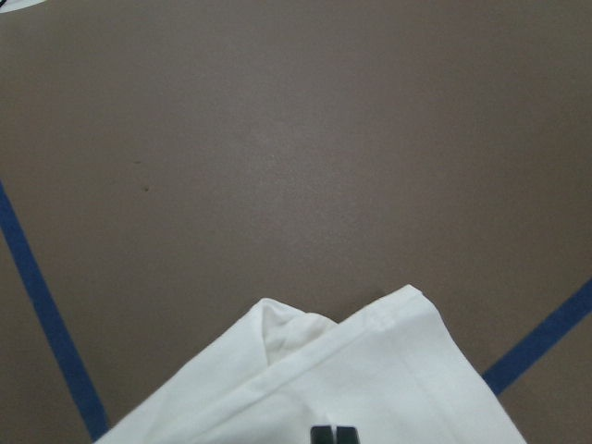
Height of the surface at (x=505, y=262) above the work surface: 0.000 m.
